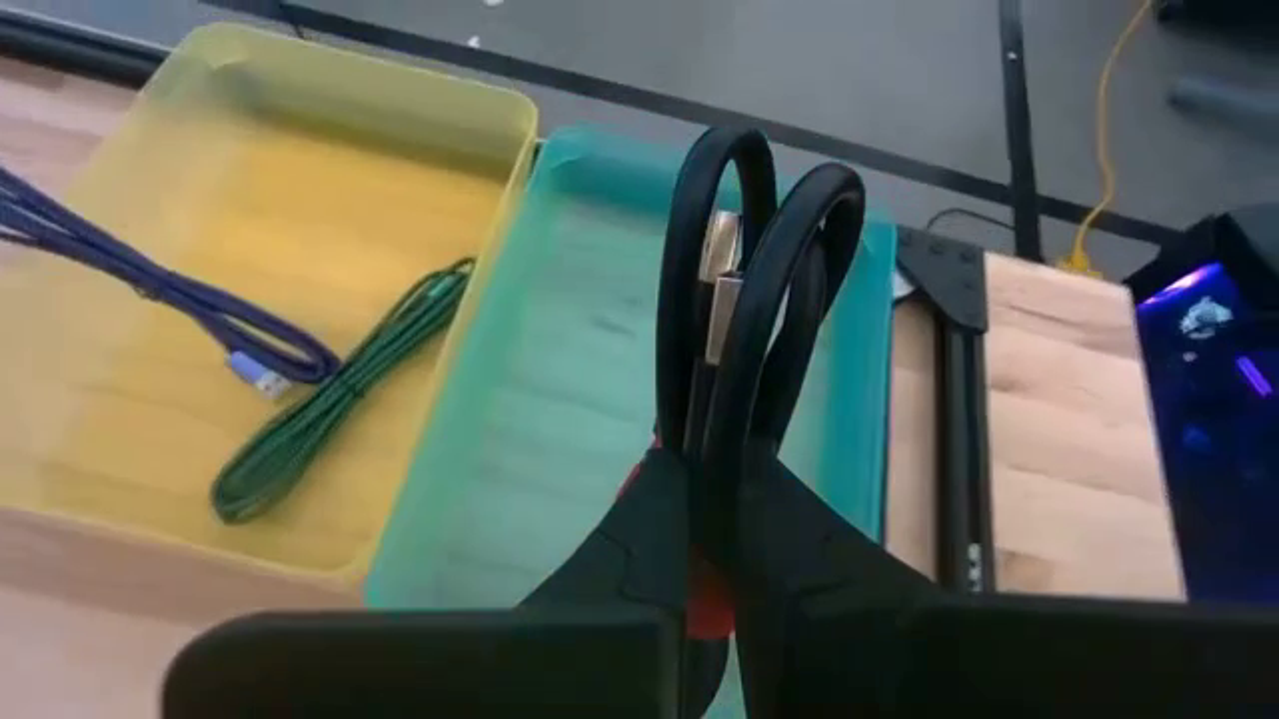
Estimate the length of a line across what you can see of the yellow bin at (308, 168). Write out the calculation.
Actual size ≈ 26.2 cm
Edge pixels: (186, 545), (305, 42)
Size in the image = √((305 − 186)² + (545 − 42)²) = 517 px
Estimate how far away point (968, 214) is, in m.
1.652
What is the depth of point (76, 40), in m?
0.392
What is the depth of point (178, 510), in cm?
29.5
